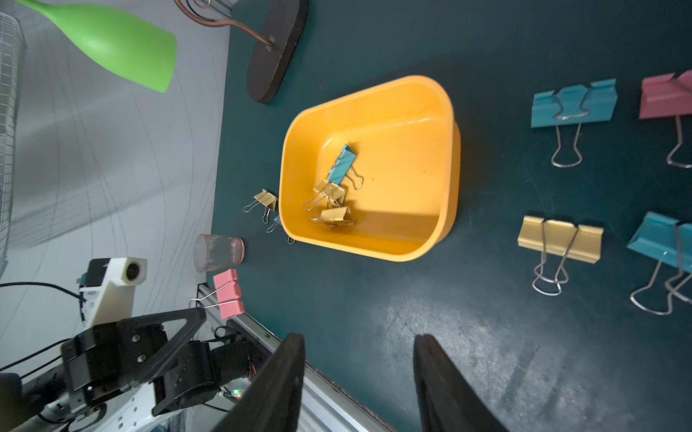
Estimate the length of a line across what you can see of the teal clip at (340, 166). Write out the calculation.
Real span ~ 5.1 cm
Opposite edges: (331, 182), (351, 149)
Apparent span = sqrt((351 - 331)**2 + (182 - 149)**2) = 39 px
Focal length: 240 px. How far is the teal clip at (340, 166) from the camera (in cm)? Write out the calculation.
Distance = focal length * real span / apparent span = 240 * 5.1 / 39 = 31.4 cm
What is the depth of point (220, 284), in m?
0.282
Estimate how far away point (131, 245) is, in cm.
57.5
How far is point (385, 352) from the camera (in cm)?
29.6
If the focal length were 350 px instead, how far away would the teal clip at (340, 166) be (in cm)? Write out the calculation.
Distance = focal length * real span / apparent span = 350 * 5.1 / 39 = 45.8 cm
